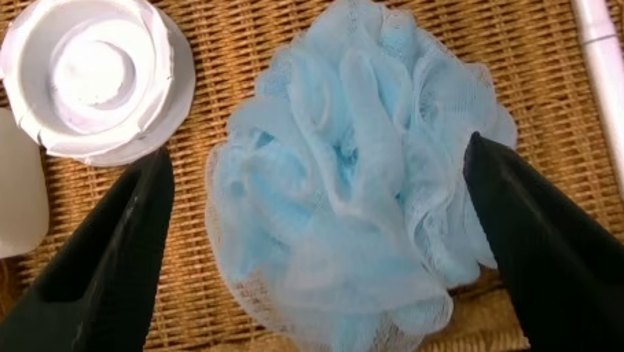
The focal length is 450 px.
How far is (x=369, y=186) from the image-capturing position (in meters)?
0.193

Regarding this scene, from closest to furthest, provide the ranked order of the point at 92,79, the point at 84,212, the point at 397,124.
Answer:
1. the point at 397,124
2. the point at 92,79
3. the point at 84,212

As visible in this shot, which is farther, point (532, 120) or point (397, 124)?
point (532, 120)

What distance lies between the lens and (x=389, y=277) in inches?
7.72

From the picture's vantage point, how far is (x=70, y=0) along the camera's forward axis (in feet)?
0.776

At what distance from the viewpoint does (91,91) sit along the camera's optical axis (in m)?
0.243

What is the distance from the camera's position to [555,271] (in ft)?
0.283

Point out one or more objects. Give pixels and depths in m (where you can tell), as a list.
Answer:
- pouf [360,187]
- white round lid [96,68]: 0.242 m

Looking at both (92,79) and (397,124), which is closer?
(397,124)

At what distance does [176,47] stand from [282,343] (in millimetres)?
174

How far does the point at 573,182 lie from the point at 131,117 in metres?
0.249

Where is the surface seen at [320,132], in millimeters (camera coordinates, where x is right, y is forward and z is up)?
(4, 200, 19)

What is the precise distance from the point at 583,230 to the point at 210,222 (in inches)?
7.22

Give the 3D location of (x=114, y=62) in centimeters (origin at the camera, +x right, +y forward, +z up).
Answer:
(-11.1, 24.1, 6.3)

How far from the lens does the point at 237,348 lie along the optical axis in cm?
24.3

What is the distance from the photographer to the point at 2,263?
253mm

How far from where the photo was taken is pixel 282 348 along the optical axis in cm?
23.0

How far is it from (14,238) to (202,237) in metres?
0.102
